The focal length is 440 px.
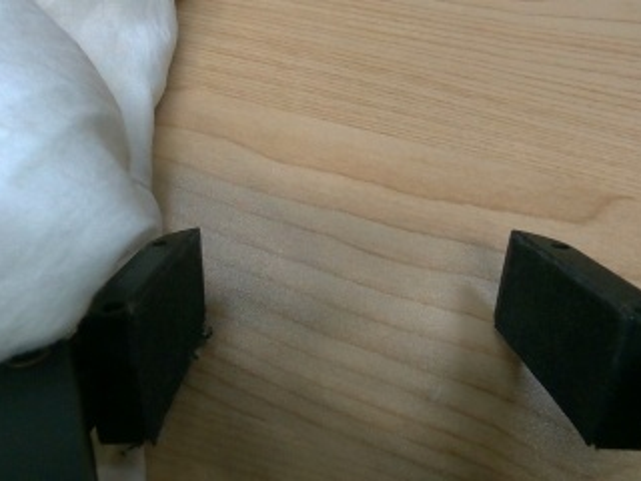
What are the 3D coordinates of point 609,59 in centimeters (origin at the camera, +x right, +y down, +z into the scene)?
(10.1, -6.3, 15.3)

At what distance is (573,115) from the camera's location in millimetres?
145

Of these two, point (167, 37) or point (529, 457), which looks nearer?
point (529, 457)

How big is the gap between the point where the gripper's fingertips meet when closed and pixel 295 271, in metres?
0.03

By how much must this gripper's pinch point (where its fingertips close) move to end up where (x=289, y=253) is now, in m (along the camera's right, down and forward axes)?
(-0.015, -0.002, 0.023)

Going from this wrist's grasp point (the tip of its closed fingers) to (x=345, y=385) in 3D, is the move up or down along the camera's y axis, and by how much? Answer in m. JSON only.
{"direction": "down", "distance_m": 0.034}

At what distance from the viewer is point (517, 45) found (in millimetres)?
158

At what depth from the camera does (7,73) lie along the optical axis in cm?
6.9

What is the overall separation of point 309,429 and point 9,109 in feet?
0.33

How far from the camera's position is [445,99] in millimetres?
151

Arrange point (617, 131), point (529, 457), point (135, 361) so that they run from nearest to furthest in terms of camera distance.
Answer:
point (135, 361), point (529, 457), point (617, 131)

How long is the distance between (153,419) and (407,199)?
9.7 cm

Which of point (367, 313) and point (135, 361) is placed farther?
point (367, 313)

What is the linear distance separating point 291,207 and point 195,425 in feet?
0.23

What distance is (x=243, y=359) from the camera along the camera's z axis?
127 millimetres

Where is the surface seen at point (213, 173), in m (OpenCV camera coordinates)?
(-0.036, -0.023, 0.146)

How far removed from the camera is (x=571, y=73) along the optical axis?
151 millimetres

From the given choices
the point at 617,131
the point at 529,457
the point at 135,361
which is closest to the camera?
the point at 135,361

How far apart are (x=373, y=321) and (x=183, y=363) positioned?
60 mm

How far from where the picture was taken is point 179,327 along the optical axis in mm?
82

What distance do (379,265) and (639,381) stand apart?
0.07 m

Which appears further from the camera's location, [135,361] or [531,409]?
[531,409]

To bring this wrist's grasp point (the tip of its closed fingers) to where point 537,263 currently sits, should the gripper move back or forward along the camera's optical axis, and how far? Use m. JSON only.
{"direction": "back", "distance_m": 0.027}

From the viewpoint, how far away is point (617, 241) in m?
0.13

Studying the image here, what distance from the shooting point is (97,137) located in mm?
77

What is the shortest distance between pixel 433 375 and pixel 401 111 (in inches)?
3.41

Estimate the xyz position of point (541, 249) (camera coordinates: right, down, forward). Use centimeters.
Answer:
(4.3, 0.2, 8.6)
